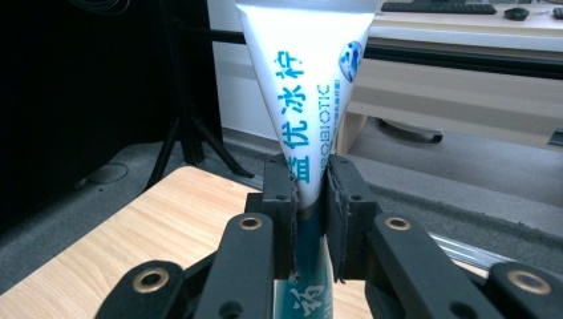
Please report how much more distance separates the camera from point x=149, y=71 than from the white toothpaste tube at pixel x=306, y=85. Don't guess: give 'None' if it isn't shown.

1.3 m.

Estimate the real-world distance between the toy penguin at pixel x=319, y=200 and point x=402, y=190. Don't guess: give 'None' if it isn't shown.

None

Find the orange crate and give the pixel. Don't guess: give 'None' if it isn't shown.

None

